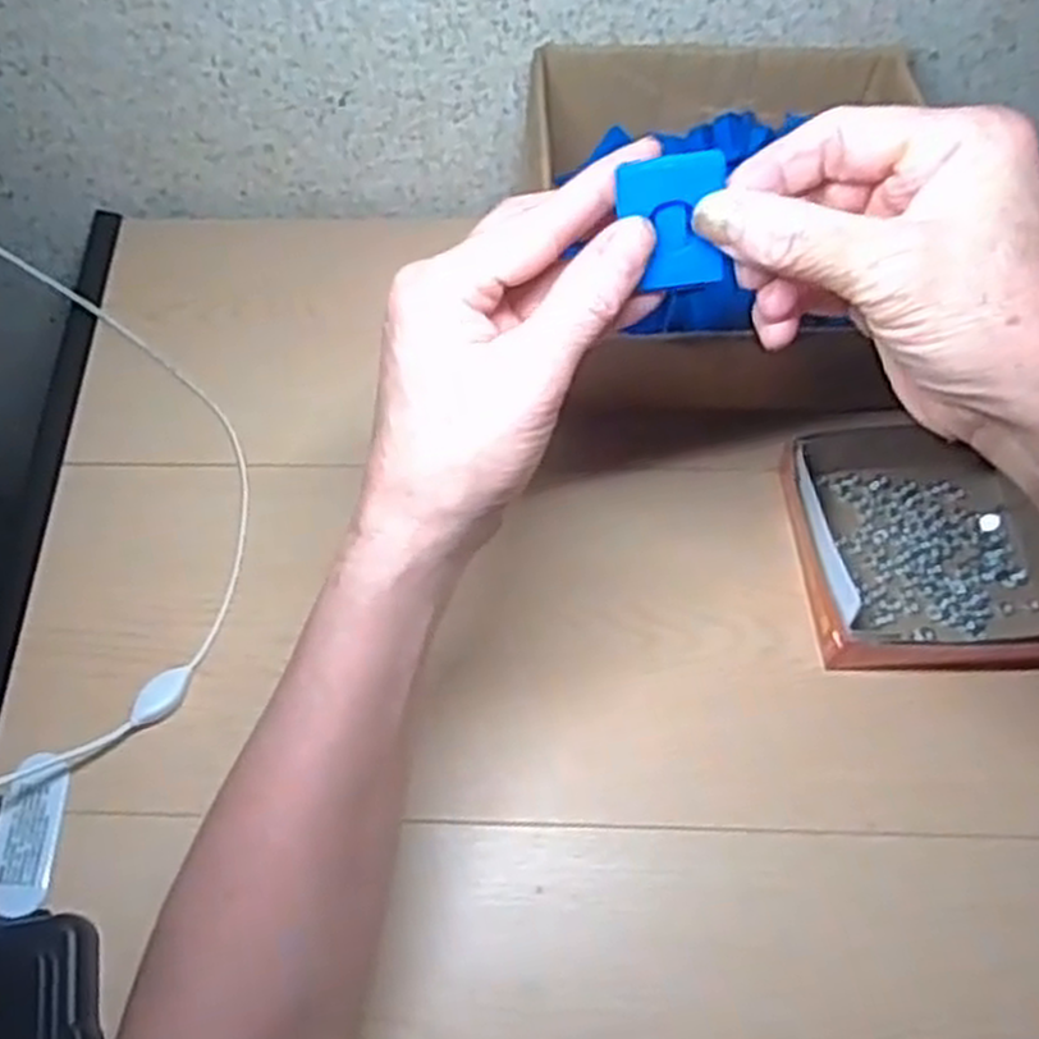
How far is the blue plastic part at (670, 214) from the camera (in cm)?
33.6
